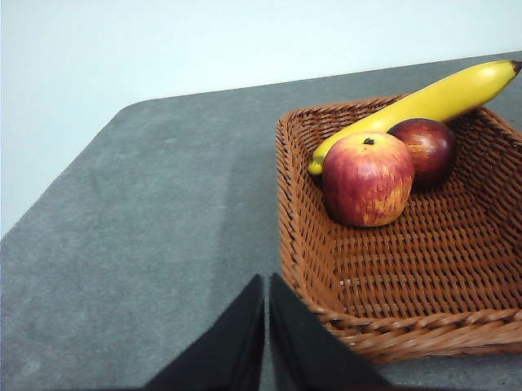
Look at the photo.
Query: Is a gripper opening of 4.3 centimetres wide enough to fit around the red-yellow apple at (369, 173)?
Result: No.
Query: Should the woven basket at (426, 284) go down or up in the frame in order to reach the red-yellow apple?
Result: up
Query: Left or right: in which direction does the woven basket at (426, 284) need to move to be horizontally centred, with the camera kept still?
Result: left
